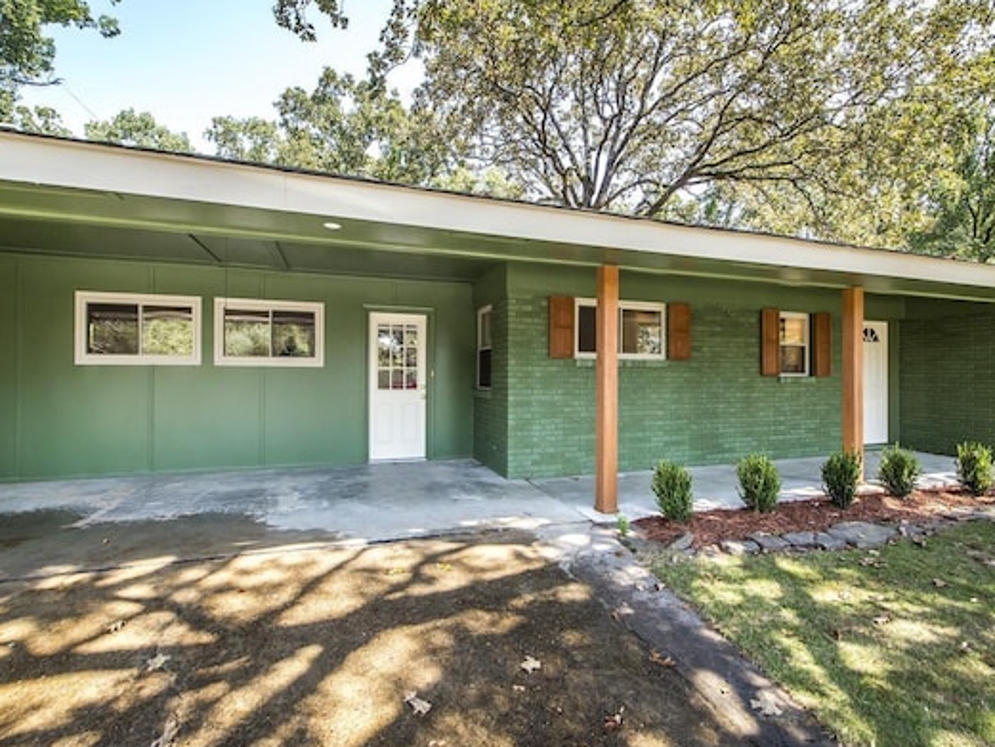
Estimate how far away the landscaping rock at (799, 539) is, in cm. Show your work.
Edges: (782, 537), (816, 537)
Actual size ≈ 27.7 cm
Size in the image = 816 - 782 = 34 px
Focal length ≈ 490 px
Distance = focal length × actual size / size in the image = 490 × 27.7 / 34 = 399.2 cm
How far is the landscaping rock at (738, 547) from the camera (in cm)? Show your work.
Edges: (720, 548), (761, 546)
Actual size ≈ 31.6 cm
Size in the image = √((761 - 720)² + (548 - 546)²) = 41 px
Distance = focal length × actual size / size in the image = 490 × 31.6 / 41 = 377.7 cm
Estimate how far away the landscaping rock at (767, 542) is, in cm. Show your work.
Edges: (751, 542), (788, 544)
Actual size ≈ 29.3 cm
Size in the image = √((788 - 751)² + (544 - 542)²) = 37 px
Distance = focal length × actual size / size in the image = 490 × 29.3 / 37 = 388.0 cm
